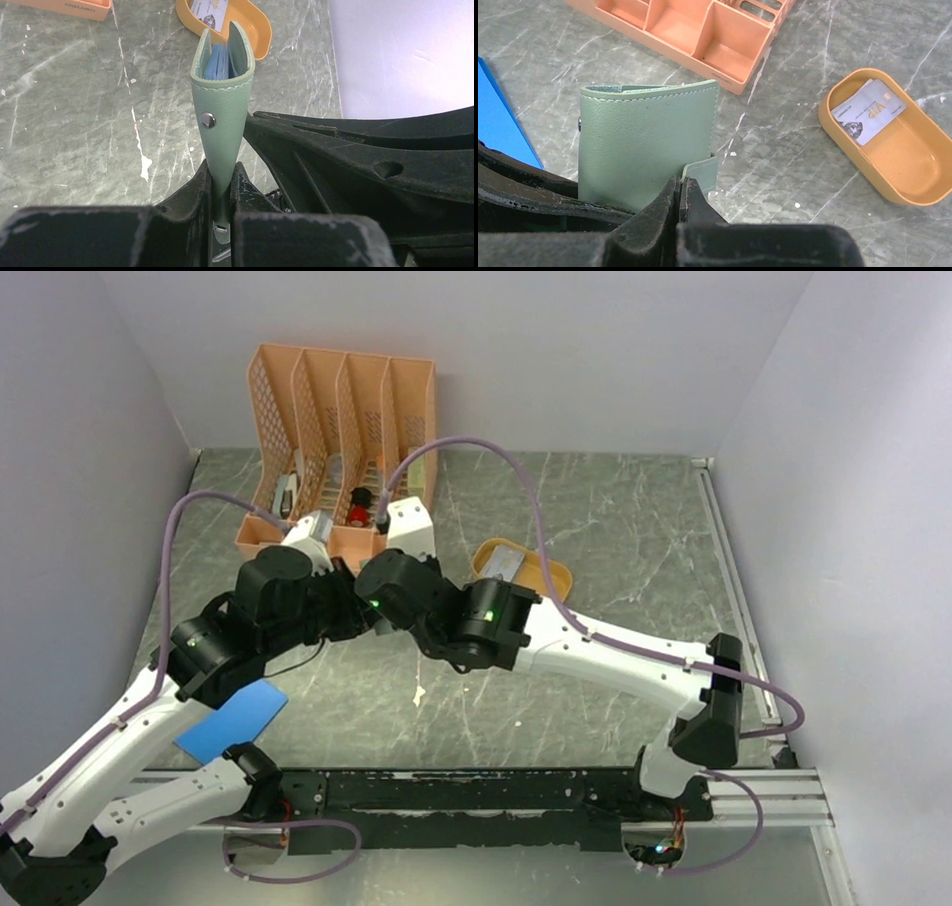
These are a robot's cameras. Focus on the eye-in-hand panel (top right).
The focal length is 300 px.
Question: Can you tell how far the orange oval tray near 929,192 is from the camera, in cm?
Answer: Somewhere near 38.7 centimeters.

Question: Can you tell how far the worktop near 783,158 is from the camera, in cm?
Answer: Somewhere near 41.8 centimeters.

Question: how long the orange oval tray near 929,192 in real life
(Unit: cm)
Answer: 19.2 centimeters, roughly.

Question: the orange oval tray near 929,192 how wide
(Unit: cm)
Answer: 11.1 centimeters wide.

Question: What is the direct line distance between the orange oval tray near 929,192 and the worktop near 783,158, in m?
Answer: Just about 0.194 meters.

